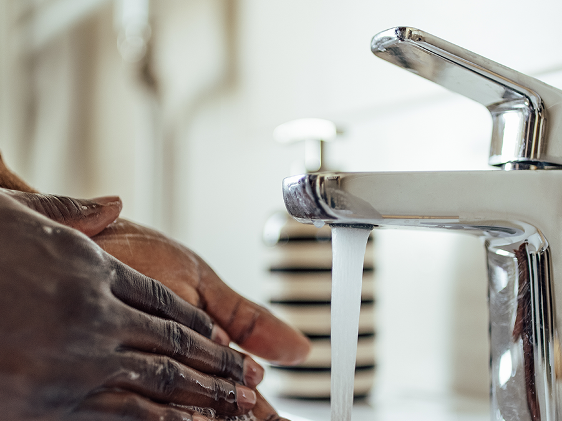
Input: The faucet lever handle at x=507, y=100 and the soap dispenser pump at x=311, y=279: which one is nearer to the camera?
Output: the faucet lever handle
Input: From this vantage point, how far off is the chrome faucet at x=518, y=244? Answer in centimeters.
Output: roughly 38.5 cm
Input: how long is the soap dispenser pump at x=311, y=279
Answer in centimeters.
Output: roughly 14.9 cm
